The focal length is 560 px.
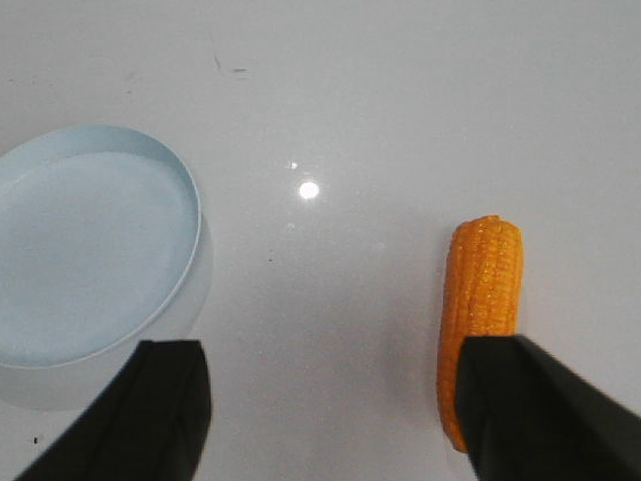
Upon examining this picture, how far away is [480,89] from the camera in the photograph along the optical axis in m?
0.439

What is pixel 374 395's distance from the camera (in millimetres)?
344

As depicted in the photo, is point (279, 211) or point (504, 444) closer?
point (504, 444)

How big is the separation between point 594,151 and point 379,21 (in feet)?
0.671

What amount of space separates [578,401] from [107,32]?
516 mm

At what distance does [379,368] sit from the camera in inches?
13.83

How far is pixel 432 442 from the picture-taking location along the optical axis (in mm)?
330

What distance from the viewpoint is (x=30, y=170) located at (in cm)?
43.0

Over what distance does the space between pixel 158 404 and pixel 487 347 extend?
60mm

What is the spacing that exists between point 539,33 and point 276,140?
23.2cm

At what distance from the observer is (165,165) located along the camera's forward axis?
42.8cm

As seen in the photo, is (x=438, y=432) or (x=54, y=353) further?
(x=54, y=353)

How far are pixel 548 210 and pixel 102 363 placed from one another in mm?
314

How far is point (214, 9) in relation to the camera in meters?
0.501

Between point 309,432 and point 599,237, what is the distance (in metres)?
0.227

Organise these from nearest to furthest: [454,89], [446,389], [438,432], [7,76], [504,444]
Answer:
[504,444] → [446,389] → [438,432] → [454,89] → [7,76]

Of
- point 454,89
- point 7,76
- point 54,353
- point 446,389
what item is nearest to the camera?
point 446,389

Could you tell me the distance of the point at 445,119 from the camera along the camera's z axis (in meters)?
0.429

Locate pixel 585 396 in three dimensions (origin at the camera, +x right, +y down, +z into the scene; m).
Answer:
(0.041, 0.024, 0.088)

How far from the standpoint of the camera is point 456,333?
317 mm

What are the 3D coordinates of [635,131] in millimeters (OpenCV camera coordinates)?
(228, -79, 411)

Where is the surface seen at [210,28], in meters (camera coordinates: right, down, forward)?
(-0.097, -0.186, 0.492)

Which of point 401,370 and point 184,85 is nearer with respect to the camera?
point 401,370
